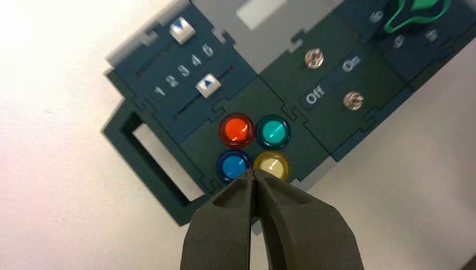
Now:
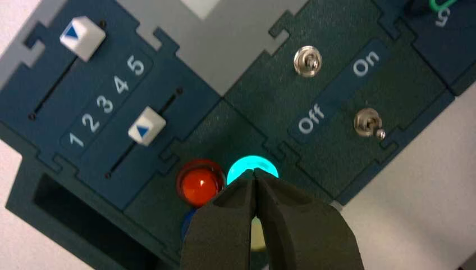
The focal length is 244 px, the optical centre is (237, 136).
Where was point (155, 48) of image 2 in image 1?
[221, 42]
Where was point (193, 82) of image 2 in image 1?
[241, 64]
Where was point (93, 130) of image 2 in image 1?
[172, 86]
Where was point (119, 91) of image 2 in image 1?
[195, 64]
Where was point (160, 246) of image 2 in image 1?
[200, 175]
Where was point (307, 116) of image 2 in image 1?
[312, 92]
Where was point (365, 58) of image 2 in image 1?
[351, 60]
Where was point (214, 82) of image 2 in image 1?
[254, 65]
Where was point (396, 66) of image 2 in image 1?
[371, 67]
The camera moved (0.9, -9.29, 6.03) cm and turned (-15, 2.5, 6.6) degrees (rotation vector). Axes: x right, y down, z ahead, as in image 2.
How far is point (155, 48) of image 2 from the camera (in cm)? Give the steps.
Match in image 1: (221, 42)
Lens distortion: small
Without the rotation = (221, 42) rotated by (15, -2.5, -6.6) degrees = (190, -39)
Parallax in y = -39 − 48 = -87 px
Pixels from centre = -39 − 136 = -175 px
Depth = (focal length × move down − pixels from centre × move ahead) ÷ parallax = (244 × (-9.29) − (-175) × 6.03) ÷ (-87) = (-2266.76 − (-1055.25)) ÷ (-87) = -1211.51 ÷ (-87) = 13.9 cm
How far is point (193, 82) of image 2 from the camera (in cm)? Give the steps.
Match in image 1: (241, 64)
Lens distortion: small
Without the rotation = (241, 64) rotated by (15, -2.5, -6.6) degrees = (217, -12)
Parallax in y = -12 − 82 = -94 px
Pixels from centre = -12 − 136 = -148 px
Depth = (focal length × move down − pixels from centre × move ahead) ÷ parallax = (244 × (-9.29) − (-148) × 6.03) ÷ (-94) = (-2266.76 − (-892.44)) ÷ (-94) = -1374.32 ÷ (-94) = 14.6 cm
